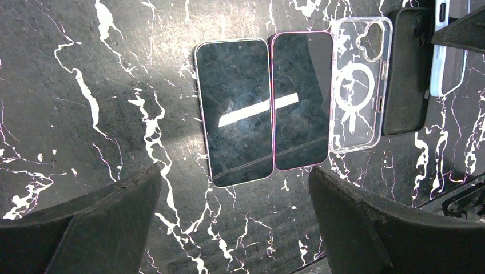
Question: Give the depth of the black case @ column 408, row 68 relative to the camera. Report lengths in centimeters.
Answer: 30.3

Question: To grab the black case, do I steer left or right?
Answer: right

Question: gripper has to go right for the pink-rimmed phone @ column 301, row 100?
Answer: yes

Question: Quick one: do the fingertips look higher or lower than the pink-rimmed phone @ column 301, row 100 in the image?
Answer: lower

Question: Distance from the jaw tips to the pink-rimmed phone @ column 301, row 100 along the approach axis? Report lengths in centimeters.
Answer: 11.9

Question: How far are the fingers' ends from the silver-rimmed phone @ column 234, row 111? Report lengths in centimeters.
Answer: 10.7

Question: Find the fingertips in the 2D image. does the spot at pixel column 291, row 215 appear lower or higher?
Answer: lower

